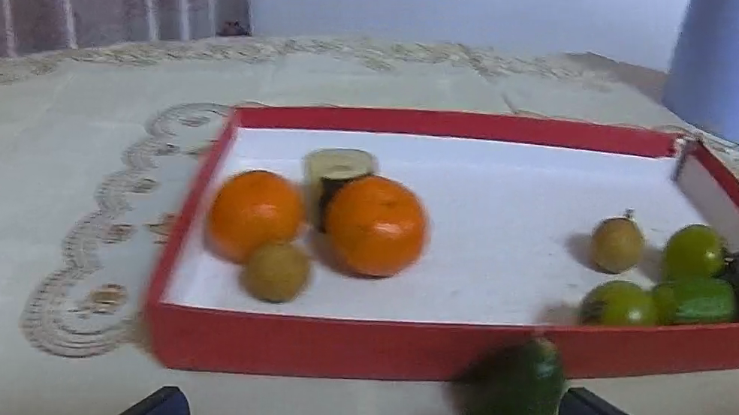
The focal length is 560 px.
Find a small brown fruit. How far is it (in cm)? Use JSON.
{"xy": [275, 269], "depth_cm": 22.7}
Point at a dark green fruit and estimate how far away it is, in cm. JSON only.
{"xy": [513, 398], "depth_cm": 17.7}
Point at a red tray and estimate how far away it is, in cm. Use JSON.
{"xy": [315, 347], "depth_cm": 19.5}
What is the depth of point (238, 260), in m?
0.253
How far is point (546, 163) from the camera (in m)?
0.358
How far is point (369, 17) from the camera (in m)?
1.189
